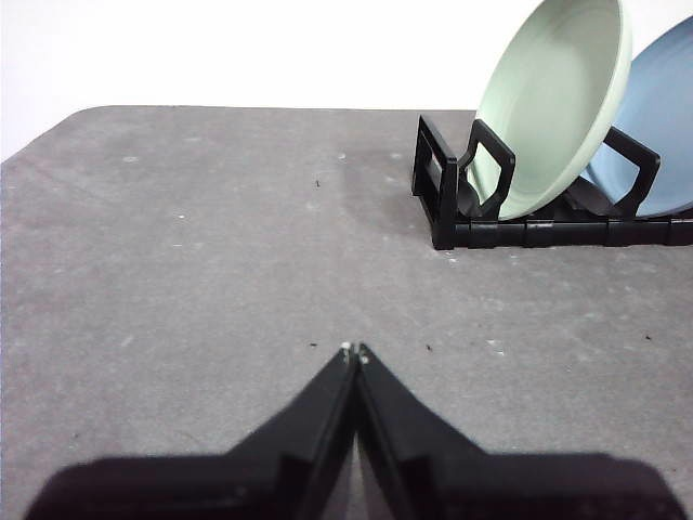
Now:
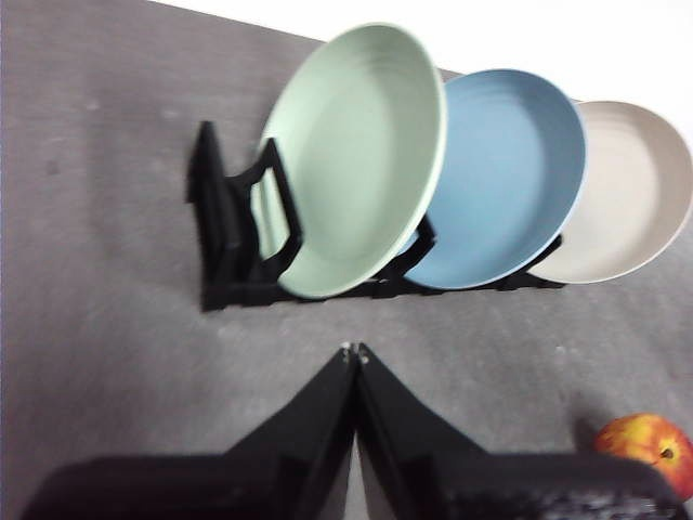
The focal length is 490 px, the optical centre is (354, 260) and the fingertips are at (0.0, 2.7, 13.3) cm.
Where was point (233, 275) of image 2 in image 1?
[456, 214]
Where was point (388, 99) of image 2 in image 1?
[576, 43]
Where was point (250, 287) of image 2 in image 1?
[473, 227]
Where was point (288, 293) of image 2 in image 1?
[510, 232]
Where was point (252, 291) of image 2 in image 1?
[476, 231]
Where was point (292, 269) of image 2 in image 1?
[510, 204]
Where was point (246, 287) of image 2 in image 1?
[469, 227]
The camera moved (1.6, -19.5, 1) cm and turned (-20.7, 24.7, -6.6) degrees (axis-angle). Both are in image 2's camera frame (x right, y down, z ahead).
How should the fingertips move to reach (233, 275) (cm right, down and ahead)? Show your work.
Same point in image 1: (456, 214)
Lens distortion: small
With the camera's turn undone = (456, 214) rotated by (20.7, -24.7, 6.6) degrees = (255, 18)
Disparity in y = 18 − 275 = -257 px
Pixels from centre = 18 − 260 = -242 px
Depth = (focal length × move down − pixels from centre × move ahead) / disparity = (490 × (-19.5) − (-242) × 1) / (-257) = (-9555 − (-242)) / (-257) = -9313 / (-257) = 36.2 cm
Right of the camera = (x − centre x) × depth / focal length = (233 − 354) × 36.2 / 490 = -8.9 cm
Down from the camera = (y − centre y) × depth / focal length = (275 − 260) × 36.2 / 490 = 1.1 cm
From the fingertips = (right, down, depth) − fingertips = (-8.9, 1.1, 36.2) − (0.0, 2.7, 13.3) = (-8.9, -1.6, 22.9) cm
Between the fingers? no
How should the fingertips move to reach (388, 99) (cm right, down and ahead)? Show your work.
Same point in image 1: (576, 43)
Lens distortion: small
With the camera's turn undone = (576, 43) rotated by (20.7, -24.7, 6.6) degrees = (410, -156)
Disparity in y = -156 − 99 = -255 px
Pixels from centre = -156 − 260 = -416 px
Depth = (focal length × move down − pixels from centre × move ahead) / disparity = (490 × (-19.5) − (-416) × 1) / (-255) = (-9555 − (-416)) / (-255) = -9139 / (-255) = 35.8 cm
Right of the camera = (x − centre x) × depth / focal length = (388 − 354) × 35.8 / 490 = 2.5 cm
Down from the camera = (y − centre y) × depth / focal length = (99 − 260) × 35.8 / 490 = -11.8 cm
From the fingertips = (right, down, depth) − fingertips = (2.5, -11.8, 35.8) − (0.0, 2.7, 13.3) = (2.5, -14.5, 22.5) cm
Between the fingers? no
